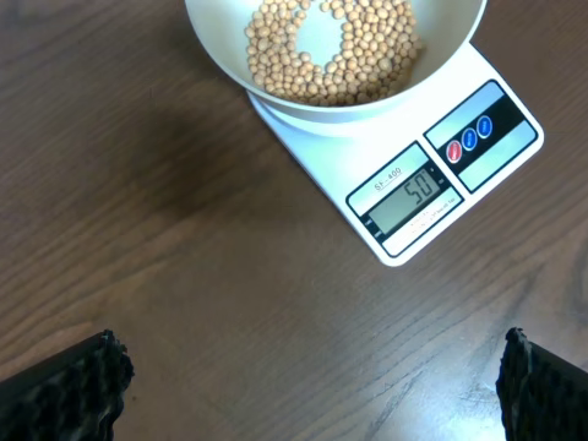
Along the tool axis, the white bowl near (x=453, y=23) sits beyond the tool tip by 192 millimeters.
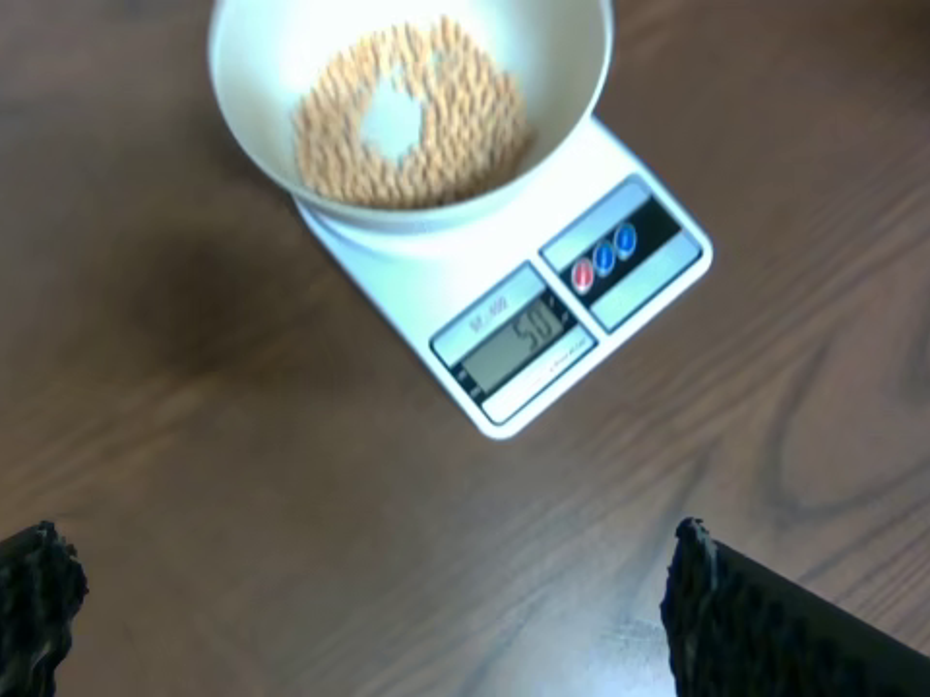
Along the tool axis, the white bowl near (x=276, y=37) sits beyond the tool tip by 275 millimeters.
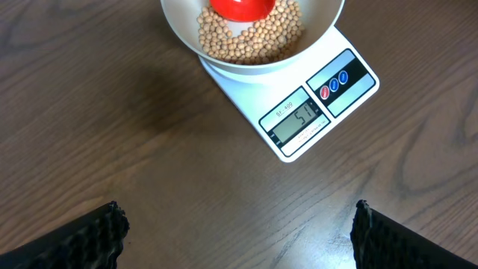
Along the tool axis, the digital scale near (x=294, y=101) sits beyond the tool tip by 203 millimeters.
